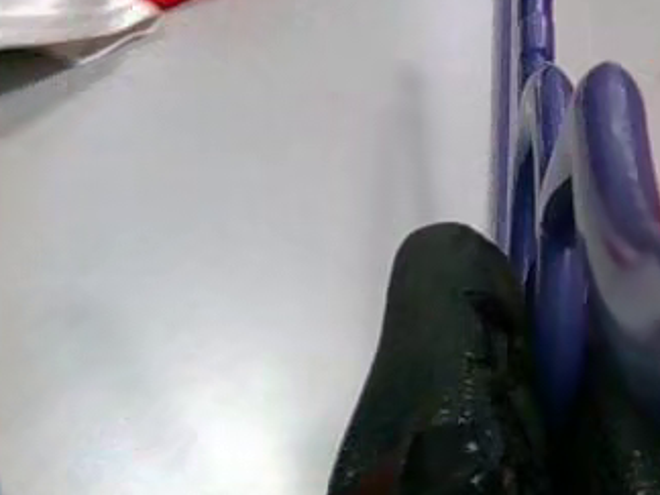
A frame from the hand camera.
Operator: 7in — is pixel (381, 212) closer than that to the camera? Write 1 for yes and 0 for no.
Robot: 0
Operator: 6.5in — is pixel (343, 172) closer than that to the camera? Write 1 for yes and 0 for no.
Robot: 0
Operator: 20in — is pixel (100, 184) closer than that to the camera? Write 1 for yes and 0 for no.
Robot: 1
Operator: 21in — is pixel (337, 335) closer than that to the camera? Write 1 for yes and 0 for no.
Robot: 1
Operator: 1.5in — is pixel (658, 239) closer than that to the camera? Write 1 for yes and 0 for no.
Robot: 0
Operator: 20in — is pixel (216, 294) closer than that to the camera? Write 1 for yes and 0 for no.
Robot: 1
